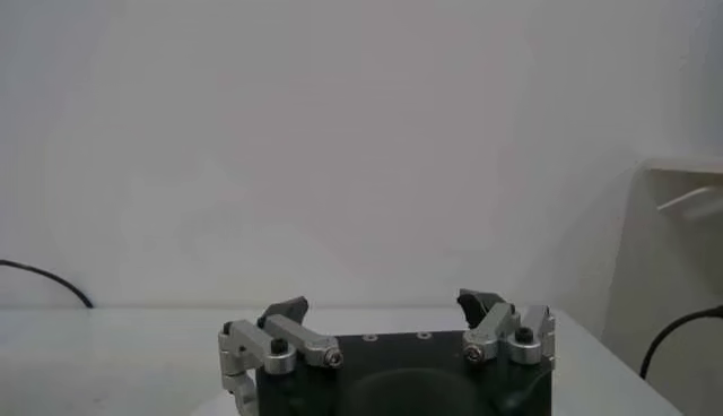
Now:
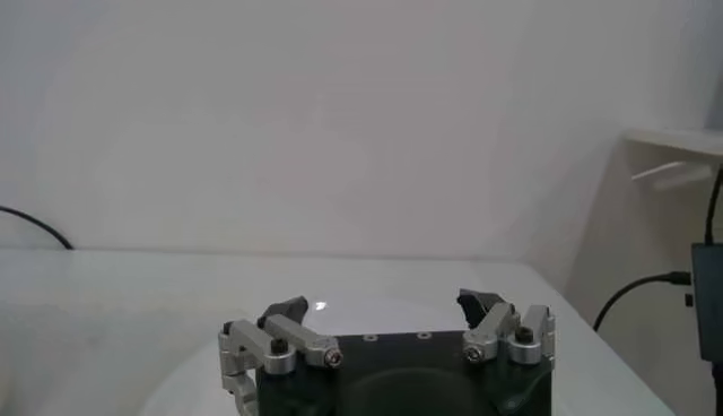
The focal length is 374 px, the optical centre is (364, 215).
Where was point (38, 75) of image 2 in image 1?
[72, 142]
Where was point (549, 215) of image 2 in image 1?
[574, 253]
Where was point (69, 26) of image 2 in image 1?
[101, 97]
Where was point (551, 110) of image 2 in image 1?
[562, 145]
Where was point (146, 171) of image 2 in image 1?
[164, 226]
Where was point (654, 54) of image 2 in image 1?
[661, 85]
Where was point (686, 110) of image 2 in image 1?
[705, 137]
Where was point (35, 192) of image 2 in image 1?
[61, 252]
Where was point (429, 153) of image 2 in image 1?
[442, 195]
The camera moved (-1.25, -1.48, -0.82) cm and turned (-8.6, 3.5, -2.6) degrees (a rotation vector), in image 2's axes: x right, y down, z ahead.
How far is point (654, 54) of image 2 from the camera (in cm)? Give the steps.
Same point in image 1: (661, 85)
Lens distortion: small
Corrected for the turn = (661, 85) rotated by (8.6, -3.5, 2.6) degrees = (649, 40)
Shift in y = 40 − 54 = -14 px
Pixels from centre = 40 − 215 = -175 px
Depth = (focal length × move down − pixels from centre × move ahead) / shift = (374 × (-1.48) − (-175) × (-0.82)) / (-14) = (-553.52 − 143.5) / (-14) = -697.02 / (-14) = 49.8 cm
